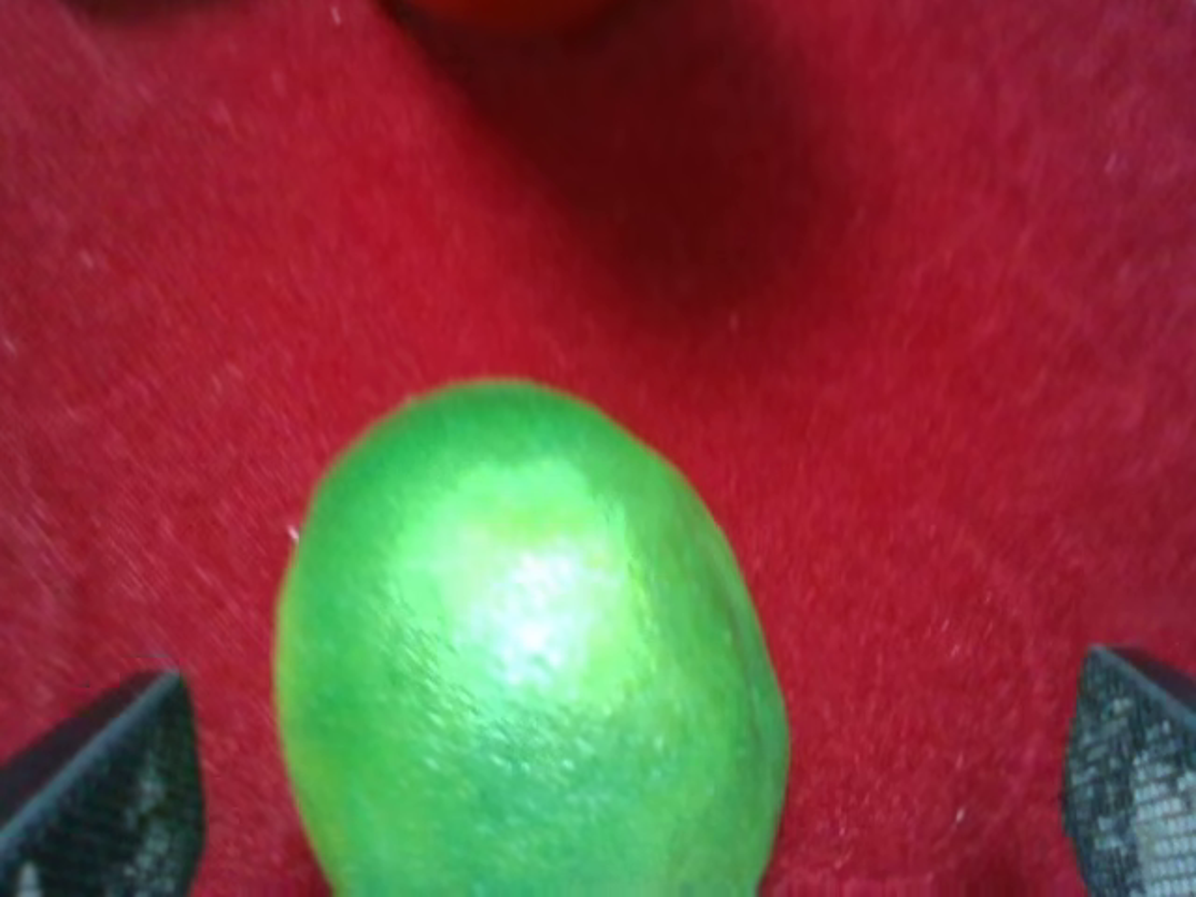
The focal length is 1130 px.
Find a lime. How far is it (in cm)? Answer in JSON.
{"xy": [533, 654], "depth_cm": 12.5}
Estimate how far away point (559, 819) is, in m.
0.123
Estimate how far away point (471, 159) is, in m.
0.196
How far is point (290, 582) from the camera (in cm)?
14.4
